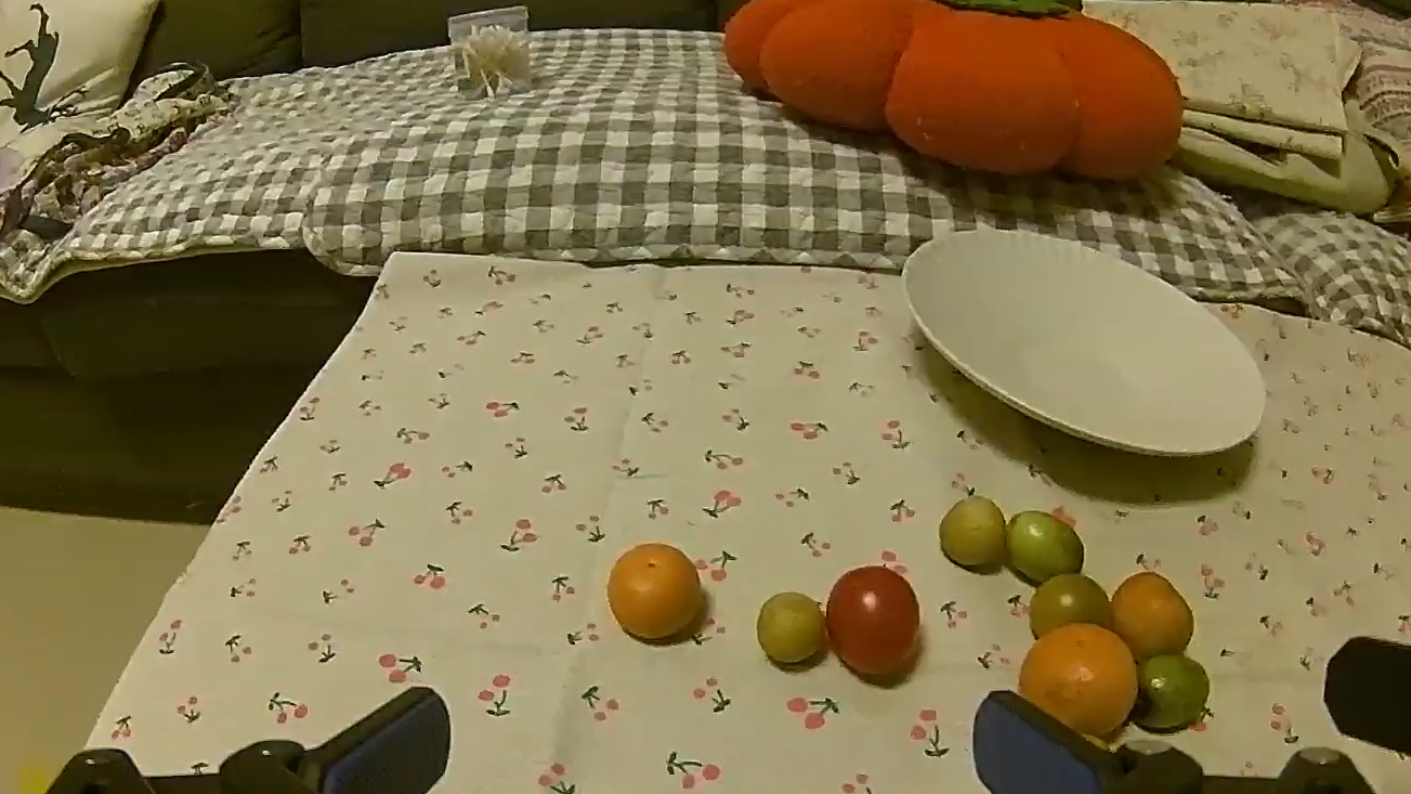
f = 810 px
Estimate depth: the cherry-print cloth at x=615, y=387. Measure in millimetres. 405 mm.
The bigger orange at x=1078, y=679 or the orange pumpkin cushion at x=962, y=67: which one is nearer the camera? The bigger orange.
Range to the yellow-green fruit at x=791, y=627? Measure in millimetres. 275 mm.
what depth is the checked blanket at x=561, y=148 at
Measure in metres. 0.496 m.
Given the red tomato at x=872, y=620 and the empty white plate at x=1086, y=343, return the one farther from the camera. The empty white plate.
